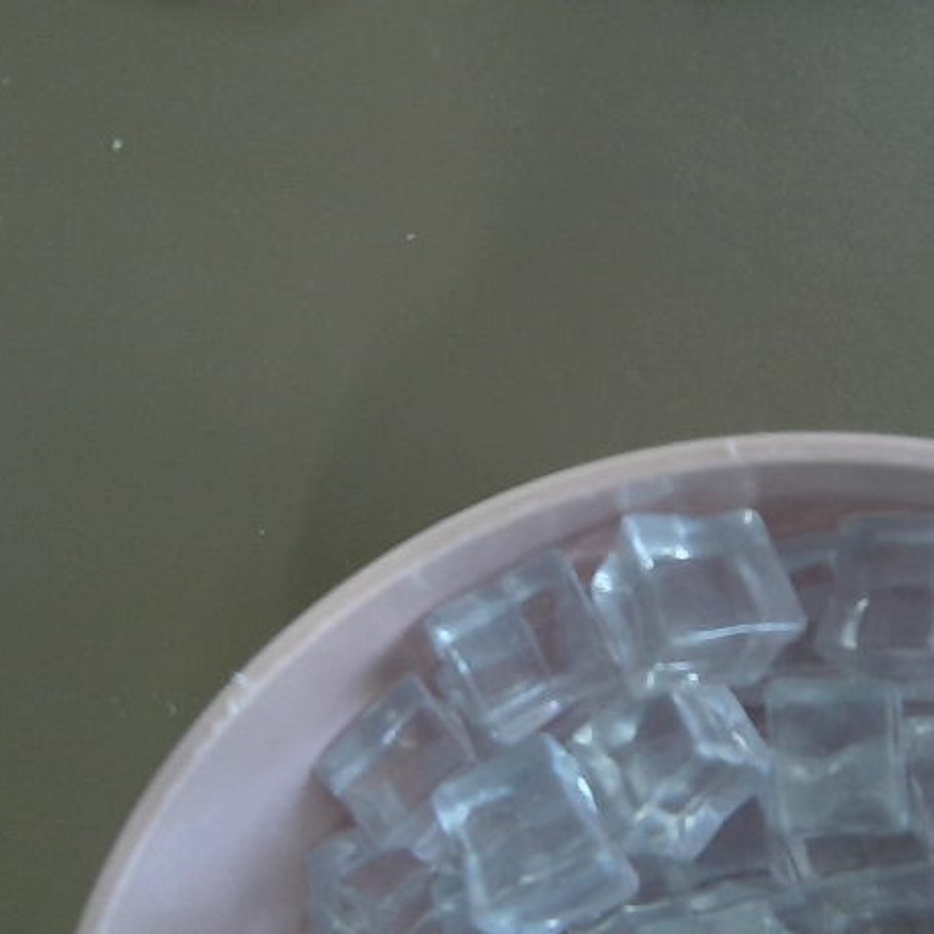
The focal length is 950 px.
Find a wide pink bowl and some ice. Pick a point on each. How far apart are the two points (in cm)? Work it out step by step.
Wide pink bowl: pixel (195, 900), depth ≈ 14.4 cm
Ice: pixel (697, 599), depth ≈ 14.3 cm
Gap across the image ≈ 8.9 cm
Depth gap = 14.4 - 14.3 = 0.1 cm
Total distance = √(gap across the image² + depth gap²) = √(8.9² + 0.1²) = 8.9 cm
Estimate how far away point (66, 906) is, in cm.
22.9
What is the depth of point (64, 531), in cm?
22.9
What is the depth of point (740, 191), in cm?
21.4
